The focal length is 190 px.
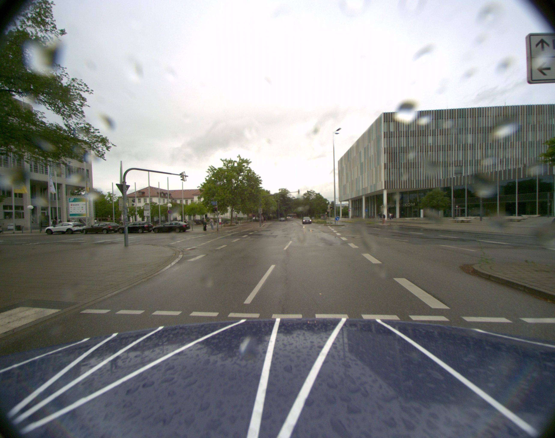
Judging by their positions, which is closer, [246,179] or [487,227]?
[487,227]

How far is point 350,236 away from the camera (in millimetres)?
14631

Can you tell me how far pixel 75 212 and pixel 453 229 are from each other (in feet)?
163

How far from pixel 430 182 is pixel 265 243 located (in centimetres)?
5670

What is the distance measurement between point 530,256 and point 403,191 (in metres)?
59.6

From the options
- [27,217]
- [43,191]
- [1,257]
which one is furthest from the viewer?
[43,191]

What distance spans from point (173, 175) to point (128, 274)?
12.3 metres

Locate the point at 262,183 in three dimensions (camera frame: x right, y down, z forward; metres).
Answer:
(-2.85, -6.77, 35.11)

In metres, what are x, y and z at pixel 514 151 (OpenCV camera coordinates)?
(59.45, -17.57, 49.19)

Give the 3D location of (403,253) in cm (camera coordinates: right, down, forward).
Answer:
(493, 127, 766)

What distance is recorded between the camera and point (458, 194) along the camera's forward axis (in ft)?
156

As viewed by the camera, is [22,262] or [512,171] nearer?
[22,262]

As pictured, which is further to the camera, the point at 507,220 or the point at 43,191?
the point at 43,191

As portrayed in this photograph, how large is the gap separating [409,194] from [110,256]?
219 ft

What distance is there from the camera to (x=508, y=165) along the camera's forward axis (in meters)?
49.4

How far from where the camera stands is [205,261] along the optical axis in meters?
8.35

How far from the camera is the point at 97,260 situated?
27.9 ft

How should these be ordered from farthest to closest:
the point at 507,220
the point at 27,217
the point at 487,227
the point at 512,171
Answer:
the point at 512,171
the point at 27,217
the point at 507,220
the point at 487,227

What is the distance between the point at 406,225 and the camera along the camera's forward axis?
26.3 metres

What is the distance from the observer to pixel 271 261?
7.56 meters

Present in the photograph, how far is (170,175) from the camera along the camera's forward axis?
53.4ft

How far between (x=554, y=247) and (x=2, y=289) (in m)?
12.5

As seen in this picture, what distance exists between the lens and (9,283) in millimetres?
5319
